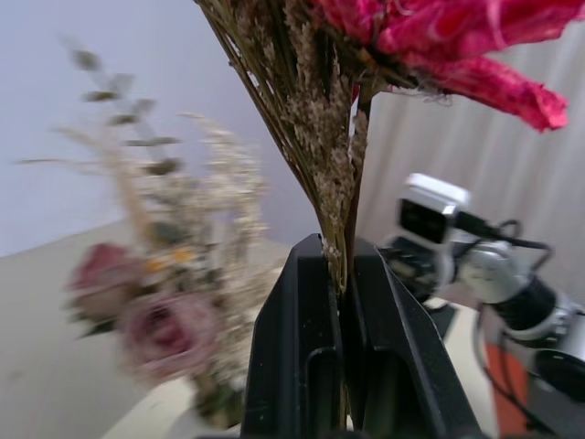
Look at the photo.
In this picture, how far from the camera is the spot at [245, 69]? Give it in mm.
Looks like 77 mm.
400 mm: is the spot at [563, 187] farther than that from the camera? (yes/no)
yes
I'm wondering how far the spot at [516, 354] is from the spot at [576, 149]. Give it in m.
They're about 0.80 m apart.
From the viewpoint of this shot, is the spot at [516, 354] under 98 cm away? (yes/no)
yes
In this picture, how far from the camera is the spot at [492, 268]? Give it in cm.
Around 35 cm.
